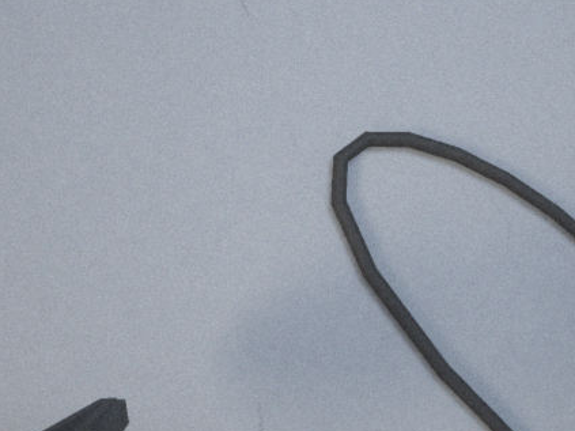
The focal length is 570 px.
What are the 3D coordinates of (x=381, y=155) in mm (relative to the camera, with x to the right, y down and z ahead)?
(27, -17, 158)

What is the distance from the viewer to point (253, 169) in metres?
0.153

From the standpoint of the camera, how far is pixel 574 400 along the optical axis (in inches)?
6.22

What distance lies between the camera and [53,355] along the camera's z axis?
14.1cm

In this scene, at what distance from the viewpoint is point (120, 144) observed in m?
0.149

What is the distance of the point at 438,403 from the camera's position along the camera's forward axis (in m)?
0.152

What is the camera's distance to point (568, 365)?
0.159m

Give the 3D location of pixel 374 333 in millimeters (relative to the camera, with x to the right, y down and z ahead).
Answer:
(24, 32, 152)

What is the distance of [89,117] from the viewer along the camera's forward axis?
0.148 m

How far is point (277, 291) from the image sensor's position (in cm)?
15.0

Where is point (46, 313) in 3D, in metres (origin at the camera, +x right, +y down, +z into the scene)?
(-0.055, 0.023, 0.142)

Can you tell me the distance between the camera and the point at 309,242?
15.2 cm

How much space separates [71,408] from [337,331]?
0.213 ft

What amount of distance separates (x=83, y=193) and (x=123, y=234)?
13mm
